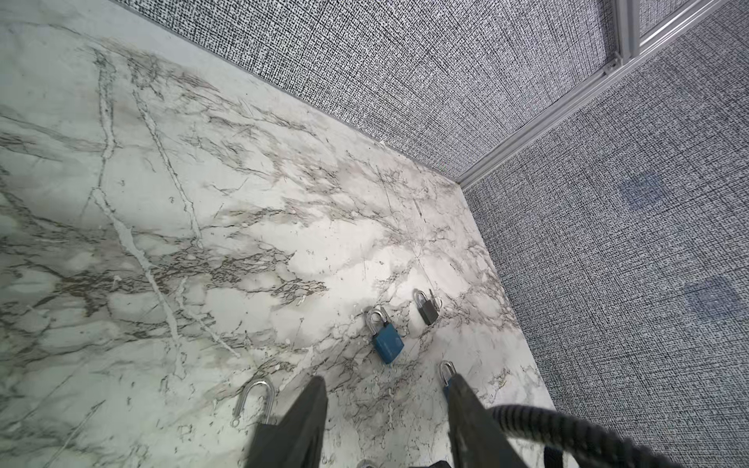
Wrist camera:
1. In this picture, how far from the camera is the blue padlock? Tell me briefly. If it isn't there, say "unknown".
33 centimetres, roughly.
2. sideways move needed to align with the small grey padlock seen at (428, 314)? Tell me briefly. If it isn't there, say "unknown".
Should be 7 centimetres to the right.
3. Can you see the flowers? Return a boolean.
False
